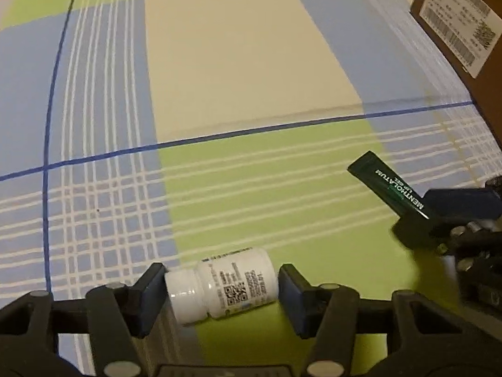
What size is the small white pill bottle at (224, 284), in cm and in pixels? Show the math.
Physical size ≈ 4.4 cm
Opposite edges: (170, 299), (275, 271)
Size in the image = √((275 - 170)² + (299 - 271)²) = 109 px
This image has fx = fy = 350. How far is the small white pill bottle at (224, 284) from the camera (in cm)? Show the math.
Distance from the camera = focal length × physical size / size in the image = 350 × 4.4 / 109 = 14.1 cm
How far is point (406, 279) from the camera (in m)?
0.17
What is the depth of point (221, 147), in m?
0.20
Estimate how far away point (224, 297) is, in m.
0.13
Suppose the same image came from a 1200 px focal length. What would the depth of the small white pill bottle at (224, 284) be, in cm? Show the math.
Distance from the camera = focal length × physical size / size in the image = 1200 × 4.4 / 109 = 48.4 cm
